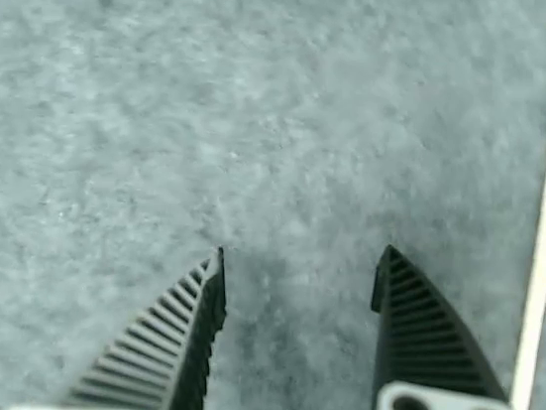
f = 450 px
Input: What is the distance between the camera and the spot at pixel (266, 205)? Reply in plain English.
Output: From where the picture was taken, the spot at pixel (266, 205) is about 0.149m away.
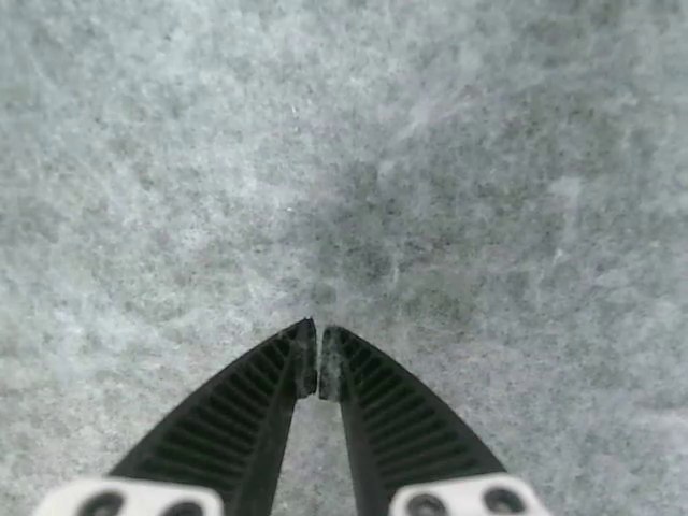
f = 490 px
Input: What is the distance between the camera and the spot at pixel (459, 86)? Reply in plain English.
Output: From where the picture was taken, the spot at pixel (459, 86) is about 0.114m away.
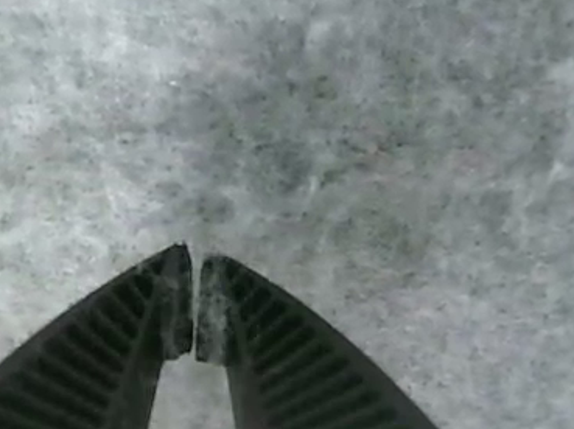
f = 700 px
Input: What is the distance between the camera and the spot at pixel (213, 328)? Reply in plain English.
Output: From where the picture was taken, the spot at pixel (213, 328) is about 0.114m away.
